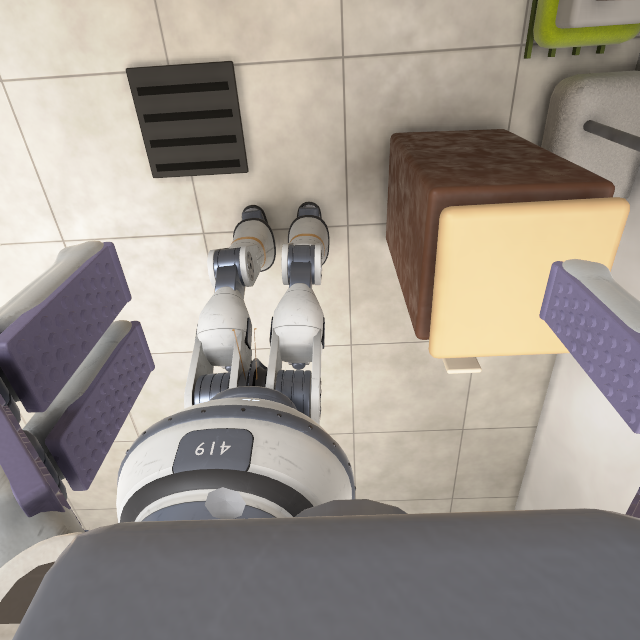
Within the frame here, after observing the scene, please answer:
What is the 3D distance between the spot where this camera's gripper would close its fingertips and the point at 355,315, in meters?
1.425

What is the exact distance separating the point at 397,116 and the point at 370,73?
0.130 metres

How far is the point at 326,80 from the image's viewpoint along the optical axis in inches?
46.11

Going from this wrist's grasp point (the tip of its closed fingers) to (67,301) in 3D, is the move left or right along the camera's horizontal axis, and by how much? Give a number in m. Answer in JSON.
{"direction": "left", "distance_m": 0.062}

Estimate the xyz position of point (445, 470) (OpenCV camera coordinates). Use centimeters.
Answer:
(55.4, 66.4, 197.3)

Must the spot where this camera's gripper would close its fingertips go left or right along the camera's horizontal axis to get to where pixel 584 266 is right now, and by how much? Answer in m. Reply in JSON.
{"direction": "right", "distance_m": 0.065}

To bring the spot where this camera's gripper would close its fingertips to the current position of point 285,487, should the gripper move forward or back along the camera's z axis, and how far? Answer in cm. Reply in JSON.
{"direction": "forward", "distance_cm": 38.9}

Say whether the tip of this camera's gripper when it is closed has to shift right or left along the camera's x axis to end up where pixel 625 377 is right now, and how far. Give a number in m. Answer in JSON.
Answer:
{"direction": "right", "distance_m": 0.060}

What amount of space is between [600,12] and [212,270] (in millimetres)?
988

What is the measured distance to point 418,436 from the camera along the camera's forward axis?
6.111 ft

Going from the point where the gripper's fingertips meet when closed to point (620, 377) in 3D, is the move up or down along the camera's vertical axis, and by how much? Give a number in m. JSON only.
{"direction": "down", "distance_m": 0.019}

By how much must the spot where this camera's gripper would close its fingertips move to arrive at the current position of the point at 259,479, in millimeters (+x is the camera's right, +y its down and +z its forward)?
(-75, 190, 382)

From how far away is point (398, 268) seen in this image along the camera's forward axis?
44.92 inches

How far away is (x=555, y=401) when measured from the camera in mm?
1660

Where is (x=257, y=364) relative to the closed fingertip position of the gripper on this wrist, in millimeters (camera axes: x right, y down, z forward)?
(-123, 90, 710)

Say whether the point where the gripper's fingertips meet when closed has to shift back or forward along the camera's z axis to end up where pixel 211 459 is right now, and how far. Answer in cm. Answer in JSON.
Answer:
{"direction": "forward", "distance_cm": 39.2}

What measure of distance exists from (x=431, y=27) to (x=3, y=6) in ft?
3.450

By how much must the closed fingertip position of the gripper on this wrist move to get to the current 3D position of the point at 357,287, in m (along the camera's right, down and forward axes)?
(0.120, -0.102, 1.362)

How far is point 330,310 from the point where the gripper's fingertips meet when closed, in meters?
1.411

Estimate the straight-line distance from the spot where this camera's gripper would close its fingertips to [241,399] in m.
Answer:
0.527
